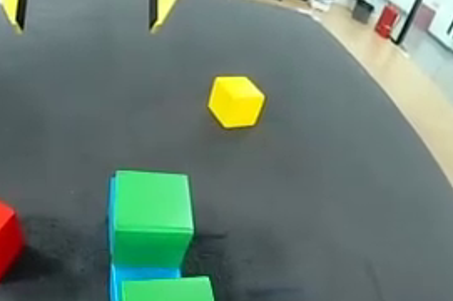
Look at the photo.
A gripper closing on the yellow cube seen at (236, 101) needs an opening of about 0.043 meters.
